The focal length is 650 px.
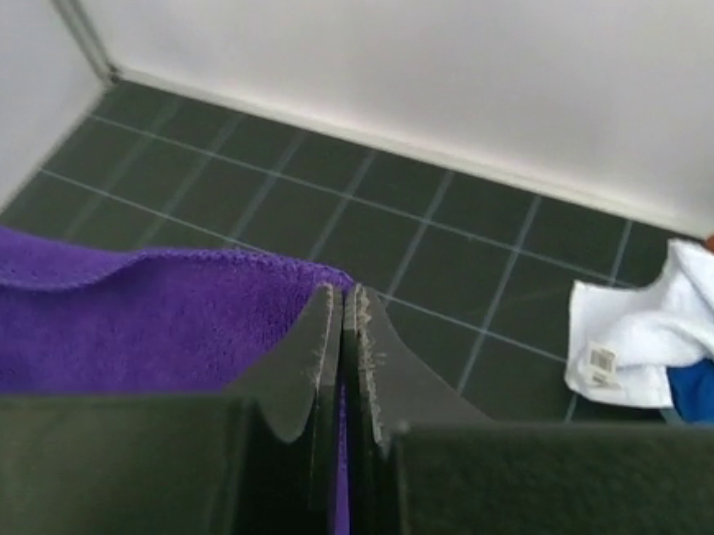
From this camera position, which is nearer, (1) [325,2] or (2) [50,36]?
(1) [325,2]

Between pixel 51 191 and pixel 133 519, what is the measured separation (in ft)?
3.037

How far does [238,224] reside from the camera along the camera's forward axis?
2.590ft

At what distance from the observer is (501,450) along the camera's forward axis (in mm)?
33

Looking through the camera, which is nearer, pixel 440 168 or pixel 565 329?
pixel 565 329

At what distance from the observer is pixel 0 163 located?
2.929 ft

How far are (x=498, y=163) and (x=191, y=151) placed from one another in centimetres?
40.6

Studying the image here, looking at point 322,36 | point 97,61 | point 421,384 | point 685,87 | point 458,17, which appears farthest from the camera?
point 97,61

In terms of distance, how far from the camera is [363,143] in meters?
0.829

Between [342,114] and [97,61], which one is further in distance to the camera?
[97,61]

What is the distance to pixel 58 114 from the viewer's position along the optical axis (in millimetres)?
938

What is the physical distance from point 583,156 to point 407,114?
213 millimetres

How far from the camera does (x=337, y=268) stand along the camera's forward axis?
0.740 meters

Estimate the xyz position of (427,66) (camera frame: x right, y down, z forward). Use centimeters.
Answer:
(7.9, -22.4, 70.2)

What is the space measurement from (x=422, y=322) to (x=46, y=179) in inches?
21.87

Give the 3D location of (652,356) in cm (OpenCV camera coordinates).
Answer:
(25.1, 7.5, 55.0)

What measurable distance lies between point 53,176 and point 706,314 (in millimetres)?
804

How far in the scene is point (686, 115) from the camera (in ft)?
1.987

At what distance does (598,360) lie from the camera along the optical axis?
552 mm

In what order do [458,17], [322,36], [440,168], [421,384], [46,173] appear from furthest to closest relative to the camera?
[46,173] → [440,168] → [322,36] → [458,17] → [421,384]

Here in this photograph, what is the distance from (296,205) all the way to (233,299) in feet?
2.077

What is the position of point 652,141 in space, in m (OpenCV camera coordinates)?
(0.304, -0.129, 0.651)

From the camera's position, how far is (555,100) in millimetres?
661
